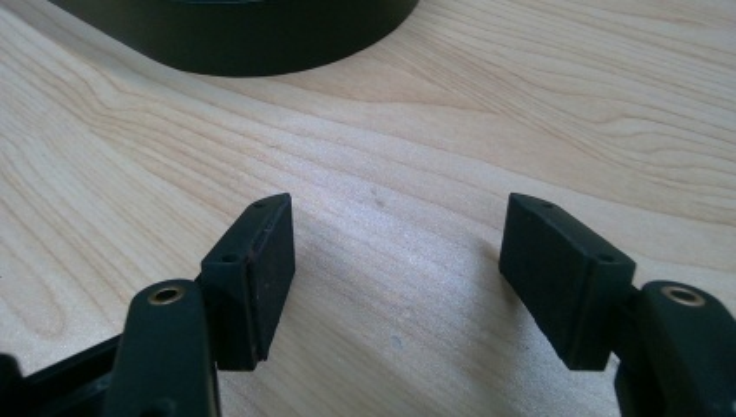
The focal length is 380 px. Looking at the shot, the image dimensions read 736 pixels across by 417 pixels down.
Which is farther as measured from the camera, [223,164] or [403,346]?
[223,164]

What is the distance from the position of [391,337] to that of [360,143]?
6.3cm

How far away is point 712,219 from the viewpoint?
11.0 cm

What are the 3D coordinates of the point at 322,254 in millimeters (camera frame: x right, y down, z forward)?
(-13, 13, 107)

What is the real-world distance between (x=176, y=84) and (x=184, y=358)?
0.122 m

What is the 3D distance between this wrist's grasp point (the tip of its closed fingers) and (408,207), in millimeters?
10

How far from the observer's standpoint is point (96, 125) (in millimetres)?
131

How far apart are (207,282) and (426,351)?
0.184 feet

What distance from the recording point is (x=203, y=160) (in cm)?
12.3

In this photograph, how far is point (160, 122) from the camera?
132 mm

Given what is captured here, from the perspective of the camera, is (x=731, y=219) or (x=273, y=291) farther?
(x=731, y=219)

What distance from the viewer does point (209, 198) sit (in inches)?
4.58

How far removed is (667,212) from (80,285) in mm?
170

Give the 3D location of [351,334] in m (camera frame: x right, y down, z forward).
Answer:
(-0.004, 0.032, 0.096)

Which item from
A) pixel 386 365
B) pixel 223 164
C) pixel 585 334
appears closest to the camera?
pixel 585 334

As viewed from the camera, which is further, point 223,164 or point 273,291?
point 223,164

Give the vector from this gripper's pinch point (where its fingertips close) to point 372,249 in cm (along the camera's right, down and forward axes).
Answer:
(-0.7, 0.3, -0.5)

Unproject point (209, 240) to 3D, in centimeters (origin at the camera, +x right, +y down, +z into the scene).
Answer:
(-4.6, 0.9, 10.9)

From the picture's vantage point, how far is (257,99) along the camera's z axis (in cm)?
13.6

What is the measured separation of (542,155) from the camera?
12.2 centimetres

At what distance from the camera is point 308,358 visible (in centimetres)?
9.3

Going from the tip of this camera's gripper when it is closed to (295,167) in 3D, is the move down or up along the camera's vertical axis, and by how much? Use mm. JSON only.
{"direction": "up", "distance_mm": 22}

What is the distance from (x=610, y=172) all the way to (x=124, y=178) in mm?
155

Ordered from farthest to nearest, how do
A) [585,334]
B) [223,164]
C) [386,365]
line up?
[223,164], [386,365], [585,334]

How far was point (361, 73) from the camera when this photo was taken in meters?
0.142

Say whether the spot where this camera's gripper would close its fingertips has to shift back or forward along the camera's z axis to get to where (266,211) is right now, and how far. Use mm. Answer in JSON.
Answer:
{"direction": "back", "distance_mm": 28}

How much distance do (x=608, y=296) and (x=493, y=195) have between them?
0.054m
